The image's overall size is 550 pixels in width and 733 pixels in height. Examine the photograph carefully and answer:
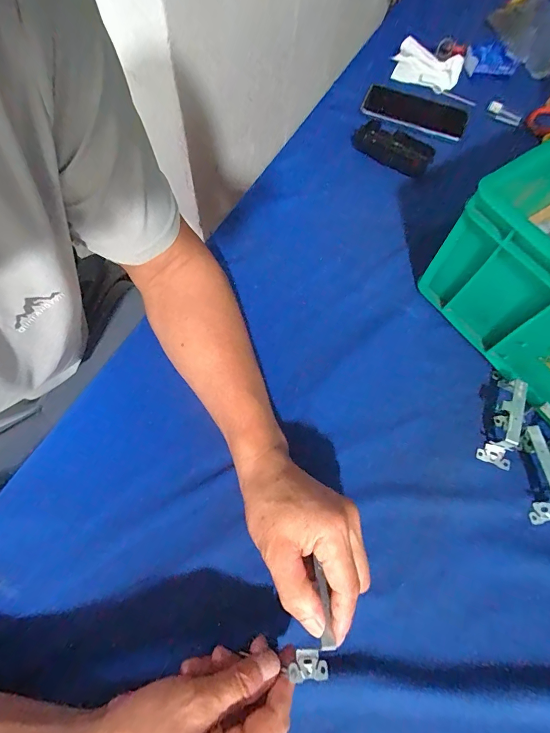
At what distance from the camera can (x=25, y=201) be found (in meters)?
0.203

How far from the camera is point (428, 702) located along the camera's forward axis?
10.86 inches

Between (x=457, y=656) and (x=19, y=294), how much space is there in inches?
17.22

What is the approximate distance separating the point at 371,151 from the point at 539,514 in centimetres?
50.8

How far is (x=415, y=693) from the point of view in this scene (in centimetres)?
27.7

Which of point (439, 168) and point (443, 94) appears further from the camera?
point (443, 94)

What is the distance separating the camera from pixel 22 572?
307 millimetres

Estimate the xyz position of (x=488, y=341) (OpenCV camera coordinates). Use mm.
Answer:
(237, -28, 398)

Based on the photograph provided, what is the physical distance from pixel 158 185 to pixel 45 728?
375mm

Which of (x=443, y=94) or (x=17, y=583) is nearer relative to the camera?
(x=17, y=583)

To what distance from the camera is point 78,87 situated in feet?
0.593

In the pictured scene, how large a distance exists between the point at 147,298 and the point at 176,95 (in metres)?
0.501

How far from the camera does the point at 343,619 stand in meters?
0.247

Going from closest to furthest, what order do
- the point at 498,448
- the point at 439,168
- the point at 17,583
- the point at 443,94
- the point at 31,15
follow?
the point at 31,15 < the point at 17,583 < the point at 498,448 < the point at 439,168 < the point at 443,94

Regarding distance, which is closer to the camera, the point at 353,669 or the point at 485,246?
the point at 353,669

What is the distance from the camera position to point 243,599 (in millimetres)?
302

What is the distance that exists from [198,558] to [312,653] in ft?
0.381

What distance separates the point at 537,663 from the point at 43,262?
1.603ft

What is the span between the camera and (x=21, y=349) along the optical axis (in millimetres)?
276

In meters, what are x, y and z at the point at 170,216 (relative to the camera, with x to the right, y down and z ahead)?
(-0.087, -0.125, 0.300)

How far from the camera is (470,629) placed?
12.01 inches

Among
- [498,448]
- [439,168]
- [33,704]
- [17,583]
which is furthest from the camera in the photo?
[439,168]

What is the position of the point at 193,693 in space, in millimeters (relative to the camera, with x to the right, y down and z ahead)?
(-52, 207, 227)
